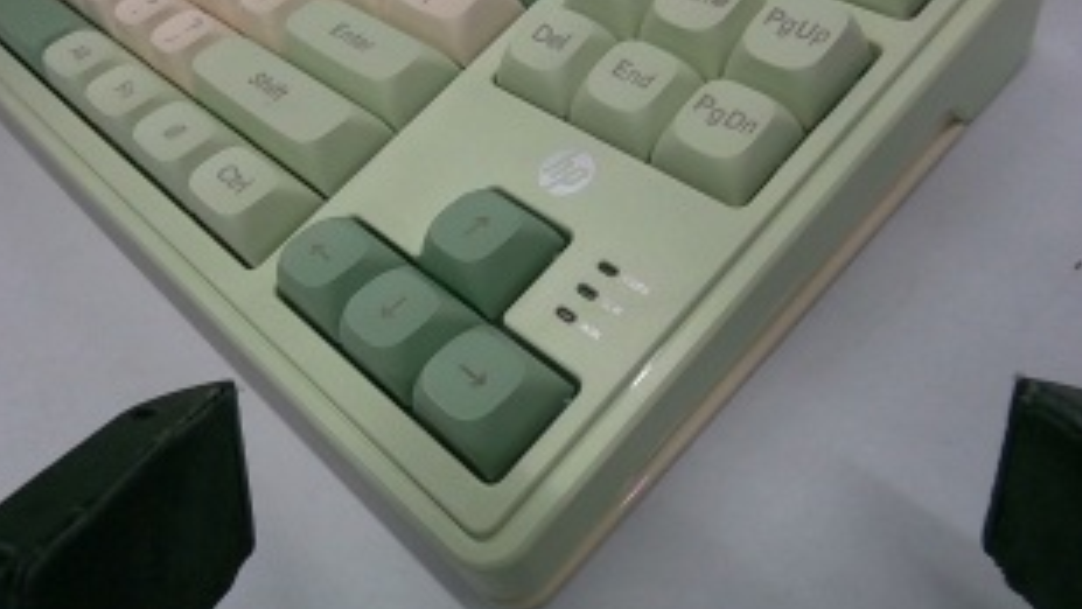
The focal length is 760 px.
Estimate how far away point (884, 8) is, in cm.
12.8
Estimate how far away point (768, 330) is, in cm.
12.8
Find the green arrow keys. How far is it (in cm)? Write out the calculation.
Position in the image: (428, 320)
Opposite edges: (378, 379), (531, 215)
Size in the image = sqrt((531 - 378)**2 + (379 - 215)**2) = 224 px
Actual size ~ 3.5 cm
Depth = focal length * actual size / size in the image = 760 * 3.5 / 224 = 11.9 cm
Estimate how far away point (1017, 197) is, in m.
0.139
